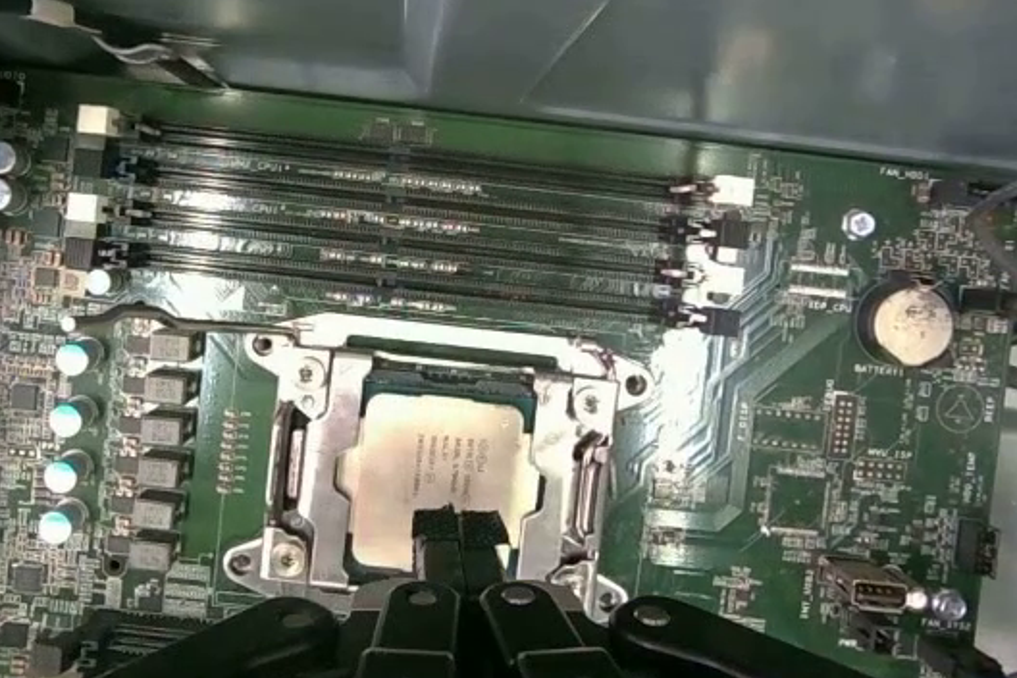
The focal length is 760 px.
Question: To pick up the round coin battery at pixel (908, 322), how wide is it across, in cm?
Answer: I'd say 2.4 centimetres.

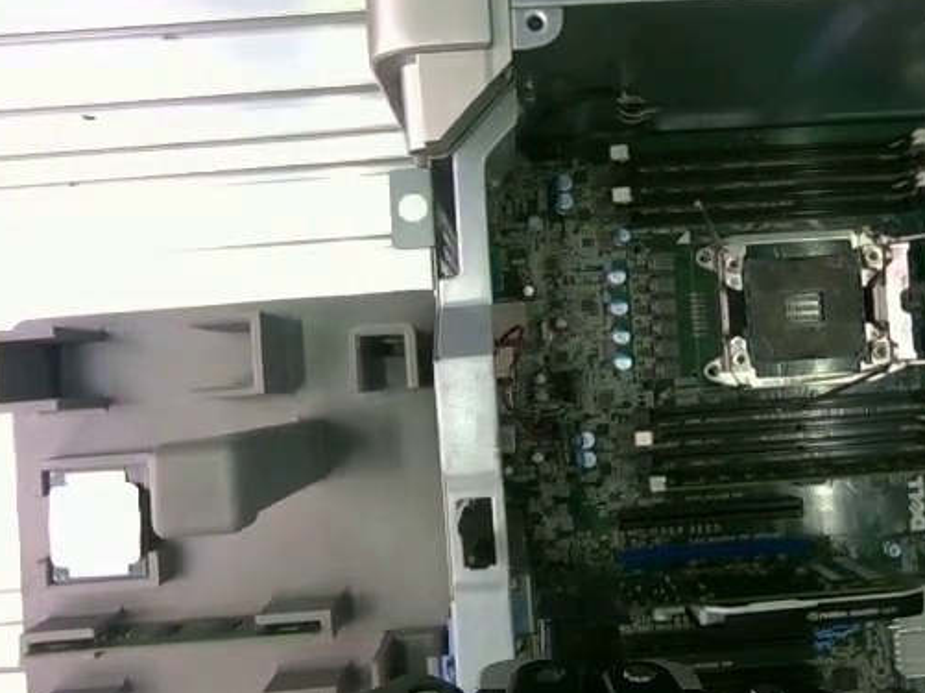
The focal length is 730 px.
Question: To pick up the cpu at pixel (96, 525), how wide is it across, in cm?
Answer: I'd say 4.4 centimetres.

